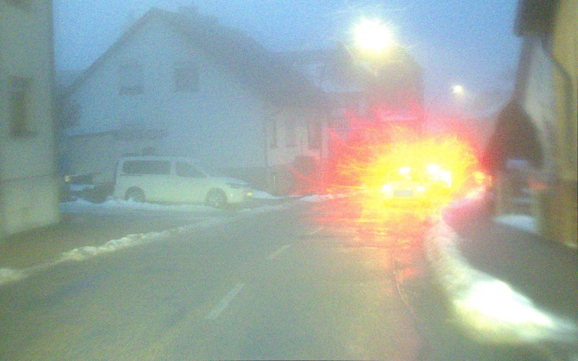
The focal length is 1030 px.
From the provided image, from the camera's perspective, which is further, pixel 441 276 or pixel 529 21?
pixel 529 21

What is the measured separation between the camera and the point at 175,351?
341 inches

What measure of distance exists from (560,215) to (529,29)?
3470 millimetres

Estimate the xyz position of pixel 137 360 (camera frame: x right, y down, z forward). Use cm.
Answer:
(-121, 147, 830)

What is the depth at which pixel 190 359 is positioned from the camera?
8.29 meters

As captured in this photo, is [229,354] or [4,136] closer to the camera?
[229,354]

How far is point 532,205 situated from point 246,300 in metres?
16.0

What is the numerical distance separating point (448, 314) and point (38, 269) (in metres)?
6.81

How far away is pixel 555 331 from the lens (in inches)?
366

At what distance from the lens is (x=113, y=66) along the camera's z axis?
48.3 m

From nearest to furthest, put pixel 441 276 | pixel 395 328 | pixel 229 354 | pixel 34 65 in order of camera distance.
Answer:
pixel 229 354
pixel 395 328
pixel 441 276
pixel 34 65

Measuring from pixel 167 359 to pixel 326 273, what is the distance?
6.66 metres

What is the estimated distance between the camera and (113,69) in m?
48.4

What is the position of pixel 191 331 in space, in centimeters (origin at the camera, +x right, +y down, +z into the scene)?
(-89, 143, 962)

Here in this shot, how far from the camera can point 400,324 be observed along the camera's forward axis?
10.2 m

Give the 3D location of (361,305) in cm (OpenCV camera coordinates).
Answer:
(83, 143, 1154)

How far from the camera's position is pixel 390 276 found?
14623 millimetres

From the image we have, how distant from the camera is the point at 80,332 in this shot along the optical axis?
380 inches

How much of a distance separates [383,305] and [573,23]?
8448mm

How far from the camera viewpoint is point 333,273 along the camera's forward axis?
14811mm

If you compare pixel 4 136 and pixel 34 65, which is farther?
pixel 34 65

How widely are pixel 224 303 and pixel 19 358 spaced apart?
3.52m

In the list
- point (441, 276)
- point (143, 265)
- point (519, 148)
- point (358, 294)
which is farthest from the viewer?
point (519, 148)
